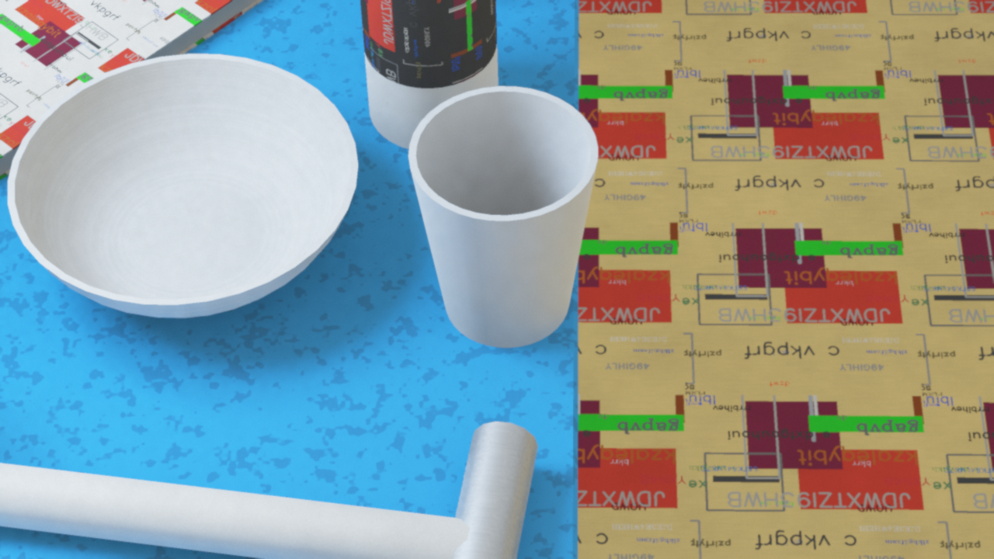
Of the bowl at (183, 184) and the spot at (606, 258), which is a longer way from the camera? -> The spot at (606, 258)
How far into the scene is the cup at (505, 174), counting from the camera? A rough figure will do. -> About 41 in
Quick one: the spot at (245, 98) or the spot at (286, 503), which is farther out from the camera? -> The spot at (245, 98)
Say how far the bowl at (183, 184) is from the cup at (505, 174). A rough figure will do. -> About 6 in
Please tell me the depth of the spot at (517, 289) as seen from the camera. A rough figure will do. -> About 40 in
